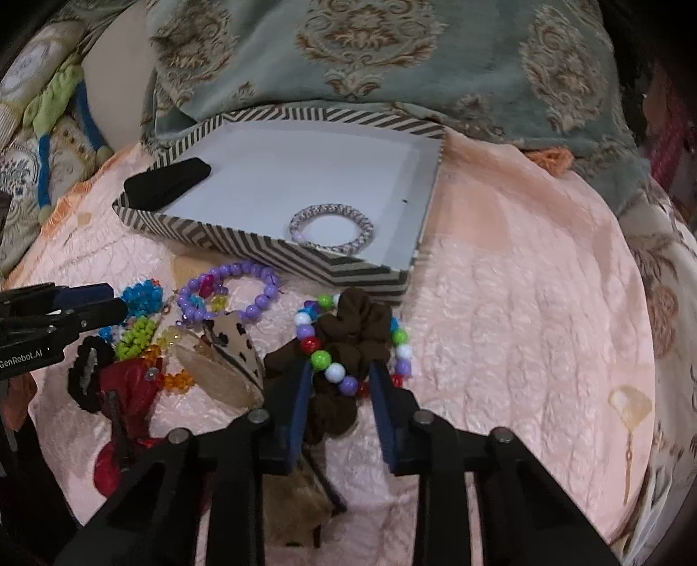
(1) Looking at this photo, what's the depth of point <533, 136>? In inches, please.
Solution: about 9.9 inches
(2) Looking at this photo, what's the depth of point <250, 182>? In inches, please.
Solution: about 9.9 inches
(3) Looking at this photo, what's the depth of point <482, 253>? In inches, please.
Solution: about 7.1 inches
